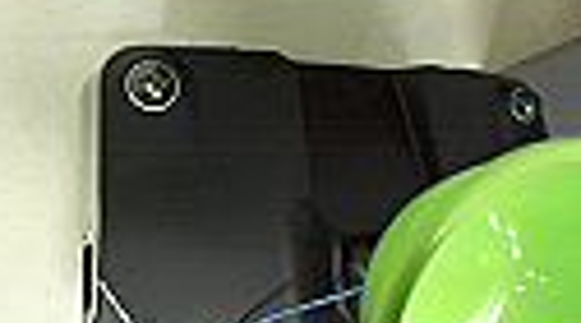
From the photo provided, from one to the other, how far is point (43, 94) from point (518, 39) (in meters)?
1.090

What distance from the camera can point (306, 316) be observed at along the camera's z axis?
0.425 m

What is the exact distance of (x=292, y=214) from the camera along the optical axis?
1.491 feet

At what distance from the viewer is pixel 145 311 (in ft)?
1.295

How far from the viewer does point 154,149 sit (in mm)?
434

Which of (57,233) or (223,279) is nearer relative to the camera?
(223,279)

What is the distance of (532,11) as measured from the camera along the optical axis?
1.108m

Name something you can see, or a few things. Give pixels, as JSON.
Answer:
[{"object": "lime-green bowl", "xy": [527, 251]}]

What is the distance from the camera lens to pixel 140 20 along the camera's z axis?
74.2cm

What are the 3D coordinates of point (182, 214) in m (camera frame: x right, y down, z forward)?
(-0.111, 0.054, 0.427)

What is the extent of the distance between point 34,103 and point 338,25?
60.0cm

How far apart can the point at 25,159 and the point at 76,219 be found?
12.3 centimetres

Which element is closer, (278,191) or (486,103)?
(278,191)

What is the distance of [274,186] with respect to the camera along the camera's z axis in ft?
1.505

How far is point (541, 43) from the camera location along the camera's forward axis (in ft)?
3.605

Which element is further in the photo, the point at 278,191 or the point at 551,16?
the point at 551,16

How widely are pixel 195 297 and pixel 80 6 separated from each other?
569 mm

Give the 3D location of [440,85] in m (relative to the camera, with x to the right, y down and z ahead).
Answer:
(0.213, -0.109, 0.595)
